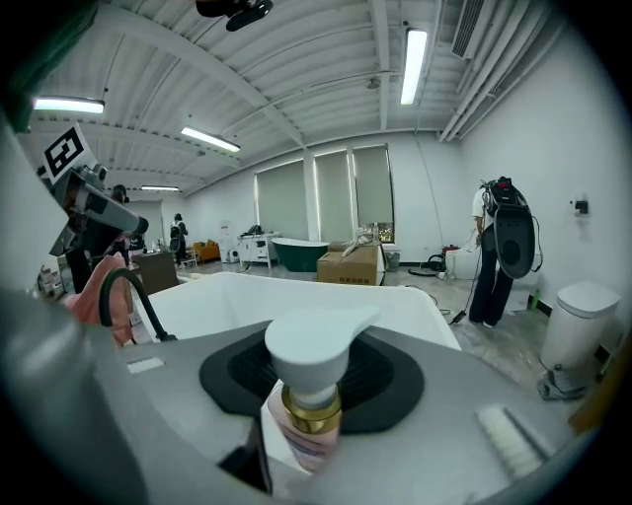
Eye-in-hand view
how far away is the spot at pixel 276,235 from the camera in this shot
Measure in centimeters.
383.2

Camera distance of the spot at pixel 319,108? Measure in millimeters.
2158

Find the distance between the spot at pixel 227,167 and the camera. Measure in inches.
158.8

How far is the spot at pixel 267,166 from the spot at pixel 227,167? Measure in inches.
59.2

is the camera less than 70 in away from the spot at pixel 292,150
No.

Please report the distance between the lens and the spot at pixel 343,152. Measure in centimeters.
309.1

